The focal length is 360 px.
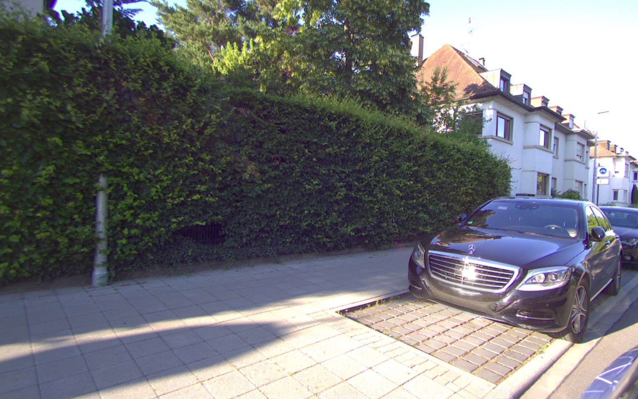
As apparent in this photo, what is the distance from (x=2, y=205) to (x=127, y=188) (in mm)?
1269

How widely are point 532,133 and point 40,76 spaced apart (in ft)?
82.6

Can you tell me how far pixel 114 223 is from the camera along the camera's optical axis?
15.8 feet

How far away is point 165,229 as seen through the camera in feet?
17.1

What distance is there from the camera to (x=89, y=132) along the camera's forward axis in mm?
4497

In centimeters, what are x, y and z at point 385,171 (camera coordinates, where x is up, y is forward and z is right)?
(62, 822, 152)

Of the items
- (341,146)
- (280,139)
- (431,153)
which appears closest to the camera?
(280,139)

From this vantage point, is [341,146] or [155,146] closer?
[155,146]

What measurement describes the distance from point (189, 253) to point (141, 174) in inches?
52.5

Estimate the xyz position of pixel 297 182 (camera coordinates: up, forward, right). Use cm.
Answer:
(30, 663, -40)

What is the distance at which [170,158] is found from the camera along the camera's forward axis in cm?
514

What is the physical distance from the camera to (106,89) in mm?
4571

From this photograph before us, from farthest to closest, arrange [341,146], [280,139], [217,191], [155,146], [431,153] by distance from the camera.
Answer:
1. [431,153]
2. [341,146]
3. [280,139]
4. [217,191]
5. [155,146]

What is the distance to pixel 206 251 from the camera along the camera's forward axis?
5.78m

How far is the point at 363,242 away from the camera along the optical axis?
8310 mm

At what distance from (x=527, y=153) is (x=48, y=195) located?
25.1 meters

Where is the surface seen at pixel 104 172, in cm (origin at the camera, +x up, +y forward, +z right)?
(34, 464, -277)

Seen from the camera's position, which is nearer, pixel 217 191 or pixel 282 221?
pixel 217 191

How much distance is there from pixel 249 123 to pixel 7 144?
11.3 ft

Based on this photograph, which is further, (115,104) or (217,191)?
(217,191)

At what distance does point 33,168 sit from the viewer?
4172 mm

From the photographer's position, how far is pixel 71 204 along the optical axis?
169 inches

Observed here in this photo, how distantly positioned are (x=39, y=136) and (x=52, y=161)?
30cm
